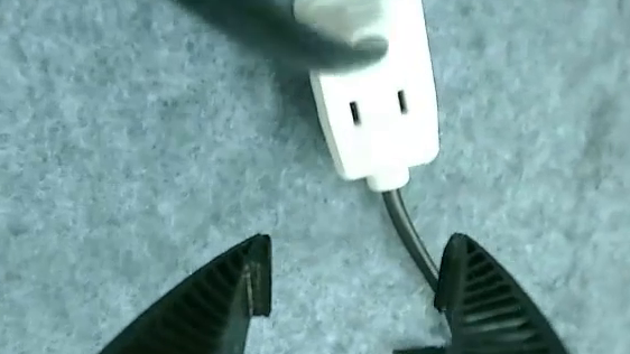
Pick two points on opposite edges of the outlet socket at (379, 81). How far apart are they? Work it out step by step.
Actual size ≈ 2.9 cm
Endpoints: (314, 97), (431, 70)
Size in the image = √((431 − 314)² + (97 − 70)²) = 120 px
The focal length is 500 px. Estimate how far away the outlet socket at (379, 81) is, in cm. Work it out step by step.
Depth = focal length × actual size ÷ size in the image = 500 × 2.9 ÷ 120 = 12.1 cm
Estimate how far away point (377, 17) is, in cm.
11.9
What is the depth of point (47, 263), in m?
0.15
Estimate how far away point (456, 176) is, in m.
0.15
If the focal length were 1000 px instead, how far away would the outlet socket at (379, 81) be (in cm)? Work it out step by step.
Depth = focal length × actual size ÷ size in the image = 1000 × 2.9 ÷ 120 = 24.2 cm
